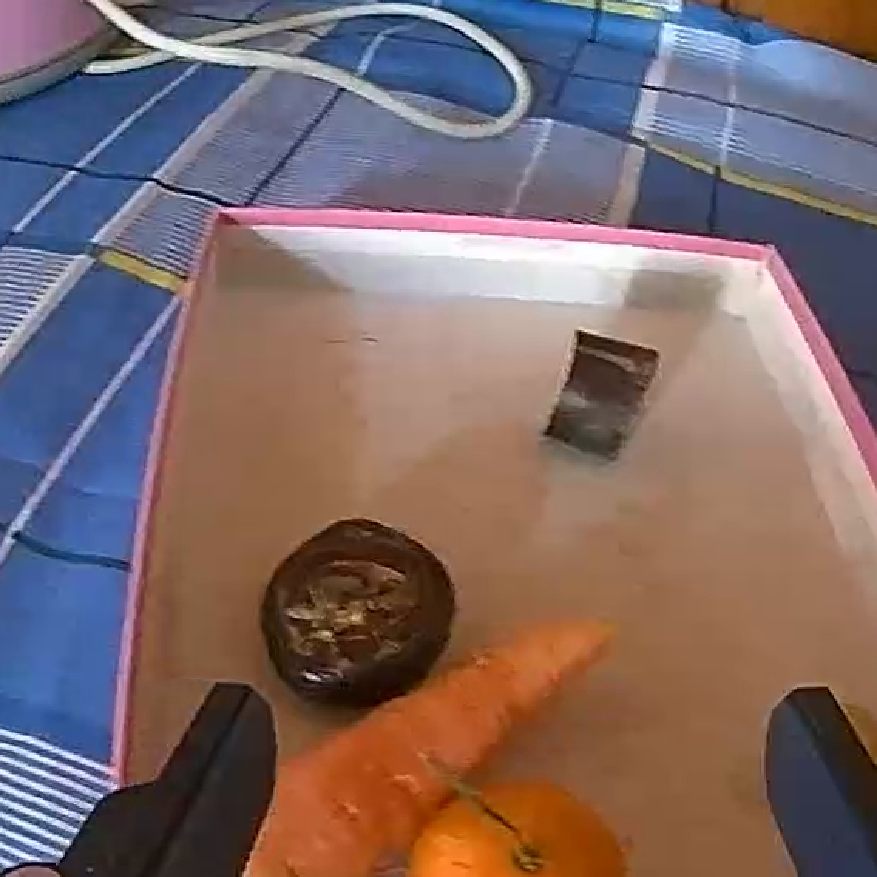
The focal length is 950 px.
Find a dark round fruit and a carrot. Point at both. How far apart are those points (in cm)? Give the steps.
Dark round fruit: pixel (357, 610), depth ≈ 19.8 cm
Carrot: pixel (357, 799), depth ≈ 16.4 cm
Gap in the image plane ≈ 3.0 cm
Depth gap = 19.8 - 16.4 = 3.4 cm
Distance = √(gap in the image plane² + depth gap²) = √(3.0² + 3.4²) = 4.5 cm
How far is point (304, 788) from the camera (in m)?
0.163
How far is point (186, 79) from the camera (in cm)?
39.3
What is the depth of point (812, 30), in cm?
48.5
